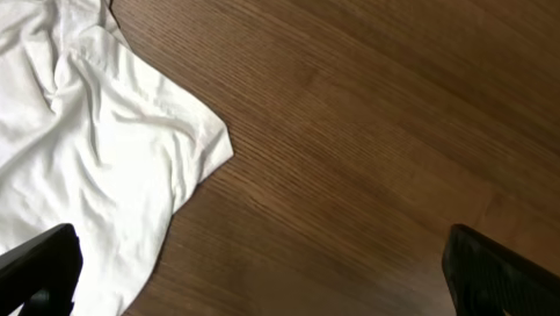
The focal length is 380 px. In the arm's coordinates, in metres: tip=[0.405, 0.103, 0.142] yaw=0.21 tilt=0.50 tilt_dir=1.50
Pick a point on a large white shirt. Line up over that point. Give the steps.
Large white shirt: pixel (51, 136)
Spot straight below the gripper: (228, 166)
Error right in the picture: about -0.103 m
Error up in the picture: about 0.020 m
Picture right, in the arm's axes = (cos(yaw), sin(yaw)) = (cos(0.21), sin(0.21)) = (0.978, 0.208)
Picture up, in the arm's axes = (-sin(yaw), cos(yaw)) = (-0.208, 0.978)
Move = error right * picture right + error up * picture up = -0.103 * (0.978, 0.208) + 0.020 * (-0.208, 0.978) = (-0.105, -0.002) m
Goal = tip + move = (0.405, 0.103) + (-0.105, -0.002) = (0.300, 0.101) m
Length of the move = sqrt((-0.105)^2 + (-0.002)^2) = 0.105 m
Already lined up (within 0.02 m)? 0.105 >= 0.02, so no
